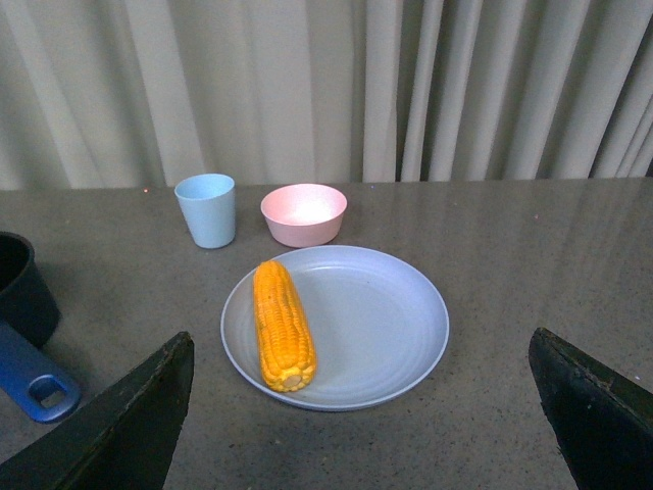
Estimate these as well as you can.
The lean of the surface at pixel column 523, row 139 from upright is 5 degrees.
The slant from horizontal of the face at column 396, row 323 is 4 degrees.
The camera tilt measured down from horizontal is 33 degrees.
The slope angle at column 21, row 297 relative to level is 85 degrees.
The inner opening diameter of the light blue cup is 0.070 m.
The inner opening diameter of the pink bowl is 0.109 m.
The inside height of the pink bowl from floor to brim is 0.040 m.
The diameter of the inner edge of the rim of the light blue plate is 0.200 m.
